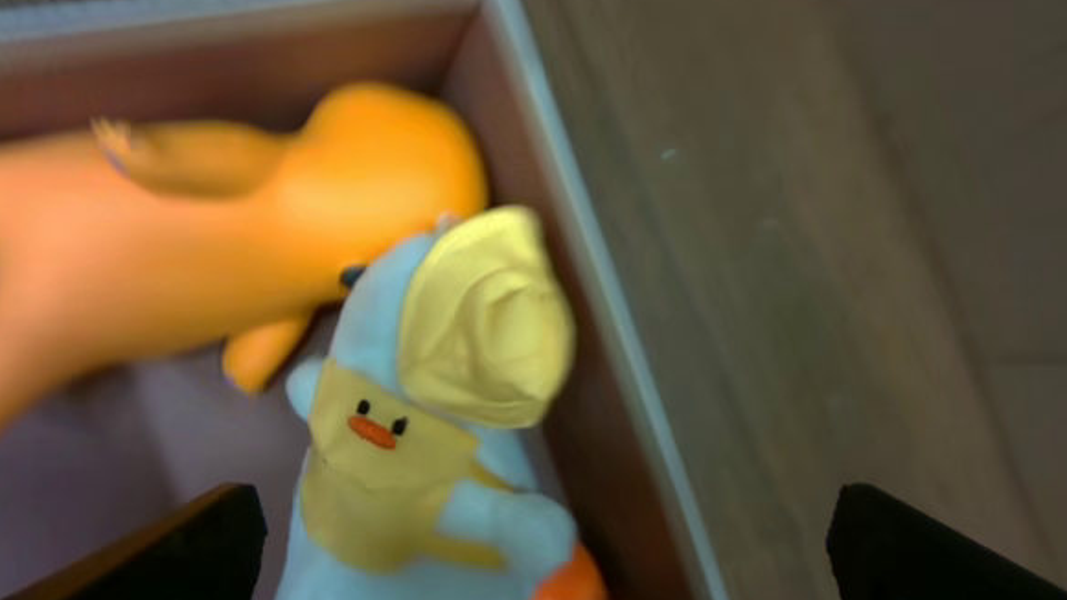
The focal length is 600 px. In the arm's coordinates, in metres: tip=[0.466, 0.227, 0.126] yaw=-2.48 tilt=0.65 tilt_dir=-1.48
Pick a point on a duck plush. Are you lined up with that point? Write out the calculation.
Duck plush: pixel (424, 453)
Spot straight below the gripper: (440, 459)
Gap right in the image ≈ -0.004 m
Gap up in the image ≈ 0.002 m
Image right, in the arm's axes = (cos(yaw), sin(yaw)) = (cos(-2.48), sin(-2.48)) = (-0.789, -0.614)
Image up, in the arm's axes = (-sin(yaw), cos(yaw)) = (0.614, -0.789)
Move = gap right · image right + gap up · image up = -0.004 · (-0.789, -0.614) + 0.002 · (0.614, -0.789) = (0.004, 0.001) m
New position = tip + move = (0.466, 0.227) + (0.004, 0.001) = (0.470, 0.228) m
Length of the move = √(0.004² + 0.001²) = 0.004 m
Lined up (within 0.02 m)? 0.004 < 0.02, so yes
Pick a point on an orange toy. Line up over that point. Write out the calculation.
Orange toy: pixel (195, 194)
Spot straight below the gripper: (440, 459)
Gap right in the image ≈ -0.061 m
Gap up in the image ≈ 0.065 m
Image right, in the arm's axes = (cos(yaw), sin(yaw)) = (cos(-2.48), sin(-2.48)) = (-0.789, -0.614)
Image up, in the arm's axes = (-sin(yaw), cos(yaw)) = (0.614, -0.789)
Move = gap right · image right + gap up · image up = -0.061 · (-0.789, -0.614) + 0.065 · (0.614, -0.789) = (0.088, -0.014) m
New position = tip + move = (0.466, 0.227) + (0.088, -0.014) = (0.554, 0.213) m
Length of the move = √(0.088² + (-0.014)²) = 0.089 m
Already lined up (within 0.02 m)? 0.089 ≥ 0.02, so no
